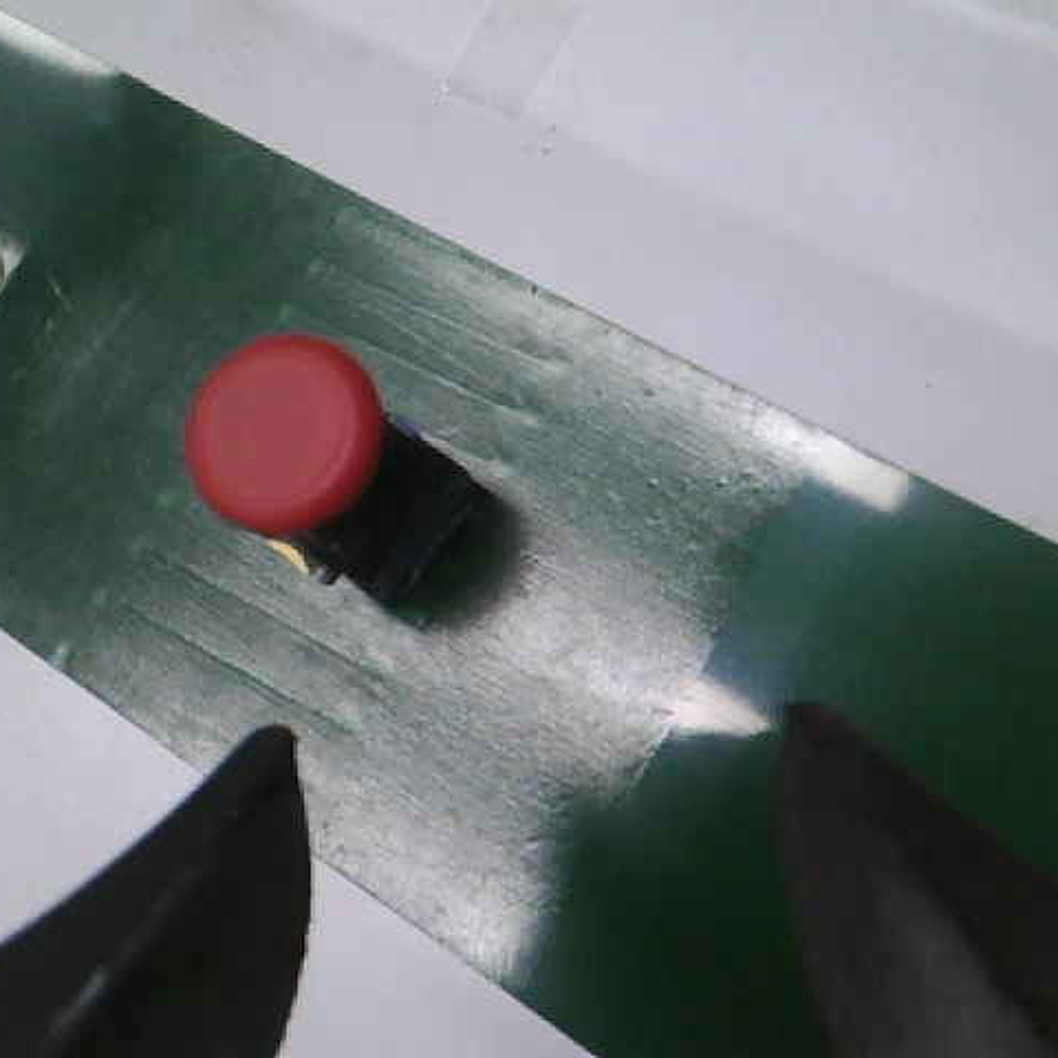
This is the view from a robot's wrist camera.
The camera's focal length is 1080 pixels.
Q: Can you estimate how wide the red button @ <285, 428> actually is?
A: Around 3.6 cm
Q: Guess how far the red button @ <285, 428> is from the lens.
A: Around 19.7 cm
